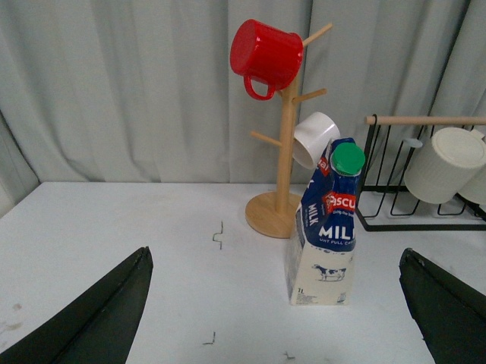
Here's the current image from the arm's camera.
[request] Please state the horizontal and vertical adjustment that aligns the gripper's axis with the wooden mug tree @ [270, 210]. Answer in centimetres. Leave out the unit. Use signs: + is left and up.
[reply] -4.0, -23.2
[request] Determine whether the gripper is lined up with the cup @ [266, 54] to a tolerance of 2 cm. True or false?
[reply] False.
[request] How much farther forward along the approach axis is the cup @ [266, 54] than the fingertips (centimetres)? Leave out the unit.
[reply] 30.3
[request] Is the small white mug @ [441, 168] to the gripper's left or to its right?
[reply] right
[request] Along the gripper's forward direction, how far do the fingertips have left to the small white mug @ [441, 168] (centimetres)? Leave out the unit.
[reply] 30.0
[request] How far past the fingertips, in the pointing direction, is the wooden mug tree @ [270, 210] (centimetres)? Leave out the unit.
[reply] 36.1
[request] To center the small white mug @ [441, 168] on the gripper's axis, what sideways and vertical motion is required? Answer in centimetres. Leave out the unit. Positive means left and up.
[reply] -27.1, -12.0
